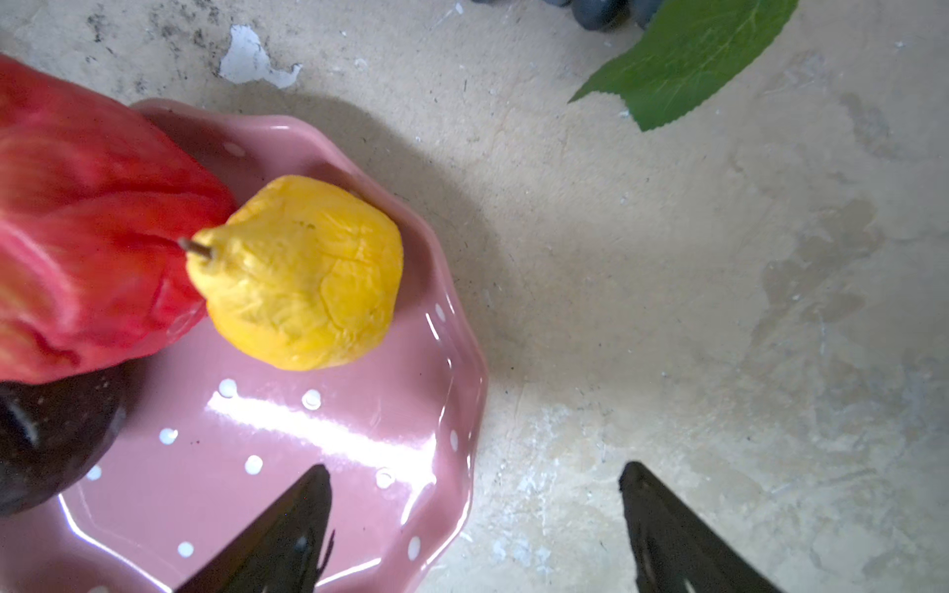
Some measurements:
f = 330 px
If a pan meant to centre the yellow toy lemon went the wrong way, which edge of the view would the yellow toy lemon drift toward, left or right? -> Left
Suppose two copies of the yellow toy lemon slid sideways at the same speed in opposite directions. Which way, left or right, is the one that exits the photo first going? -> Left
